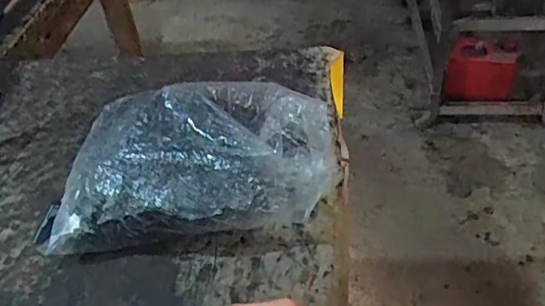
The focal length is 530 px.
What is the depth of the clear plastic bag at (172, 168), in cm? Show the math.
Opposite edges: (65, 186), (333, 145)
True span ≈ 28.9 cm
Span in the image = √((333 − 65)² + (186 − 145)²) = 271 px
Depth = focal length × true span / span in the image = 530 × 28.9 / 271 = 56.5 cm
